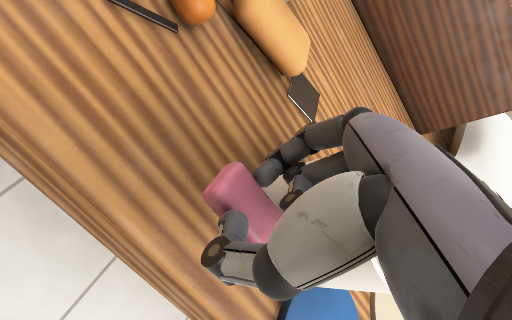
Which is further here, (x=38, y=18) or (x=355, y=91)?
(x=355, y=91)

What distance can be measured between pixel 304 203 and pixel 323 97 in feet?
0.895

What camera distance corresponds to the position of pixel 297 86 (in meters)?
0.296

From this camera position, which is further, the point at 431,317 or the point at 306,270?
the point at 306,270

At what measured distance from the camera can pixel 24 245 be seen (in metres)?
0.678

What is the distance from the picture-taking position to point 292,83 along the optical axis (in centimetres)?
29.1

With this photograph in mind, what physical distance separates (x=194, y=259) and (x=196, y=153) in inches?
2.57

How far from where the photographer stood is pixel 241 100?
23.5 centimetres

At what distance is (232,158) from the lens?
21.3cm

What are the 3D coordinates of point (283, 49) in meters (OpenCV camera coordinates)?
(0.023, -0.093, 0.248)

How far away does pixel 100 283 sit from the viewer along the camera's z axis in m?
0.768

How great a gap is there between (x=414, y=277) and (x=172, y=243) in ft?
0.439

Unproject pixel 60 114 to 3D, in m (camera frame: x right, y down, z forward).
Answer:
(-0.093, -0.022, 0.141)

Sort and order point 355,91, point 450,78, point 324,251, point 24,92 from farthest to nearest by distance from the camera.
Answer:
1. point 450,78
2. point 355,91
3. point 24,92
4. point 324,251

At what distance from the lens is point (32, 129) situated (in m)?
0.132

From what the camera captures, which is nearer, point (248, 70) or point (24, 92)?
point (24, 92)

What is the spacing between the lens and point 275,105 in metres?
0.267

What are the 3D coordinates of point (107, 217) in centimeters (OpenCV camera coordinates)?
(-7.4, 2.9, 14.8)

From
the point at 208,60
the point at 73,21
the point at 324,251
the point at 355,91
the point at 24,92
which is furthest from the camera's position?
the point at 355,91

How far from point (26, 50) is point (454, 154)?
698 mm

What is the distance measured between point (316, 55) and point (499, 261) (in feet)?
1.100

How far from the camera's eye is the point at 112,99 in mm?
160
